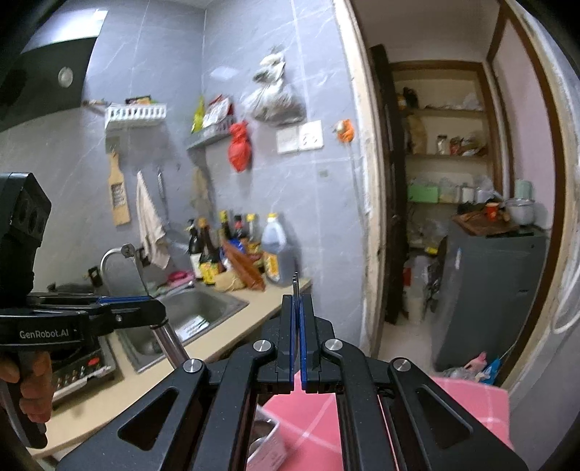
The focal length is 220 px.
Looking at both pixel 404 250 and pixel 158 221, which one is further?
pixel 404 250

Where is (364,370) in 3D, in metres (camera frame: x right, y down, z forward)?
(0.025, 0.042, 0.063)

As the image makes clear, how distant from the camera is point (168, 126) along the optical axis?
782mm

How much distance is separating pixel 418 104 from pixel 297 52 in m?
1.37

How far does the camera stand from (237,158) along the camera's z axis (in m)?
0.76

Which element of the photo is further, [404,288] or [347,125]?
[404,288]

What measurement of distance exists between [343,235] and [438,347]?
97.5 centimetres

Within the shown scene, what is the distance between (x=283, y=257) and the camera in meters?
0.76

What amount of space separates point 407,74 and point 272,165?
1616 millimetres

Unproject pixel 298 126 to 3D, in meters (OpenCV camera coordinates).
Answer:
(0.024, -0.382, 0.655)

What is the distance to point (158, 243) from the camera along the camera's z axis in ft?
2.50

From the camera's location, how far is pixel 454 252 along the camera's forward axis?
3.181 ft

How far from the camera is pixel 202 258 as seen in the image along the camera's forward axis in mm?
816

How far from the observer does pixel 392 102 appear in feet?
3.71

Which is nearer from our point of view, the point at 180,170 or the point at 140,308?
the point at 140,308

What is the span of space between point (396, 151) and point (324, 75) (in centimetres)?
88.4

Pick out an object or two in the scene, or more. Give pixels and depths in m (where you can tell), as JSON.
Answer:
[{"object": "fork", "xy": [295, 286]}, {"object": "peeler handle", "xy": [170, 344], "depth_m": 0.159}, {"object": "stove panel", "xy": [80, 366]}]

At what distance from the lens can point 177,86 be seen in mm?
756
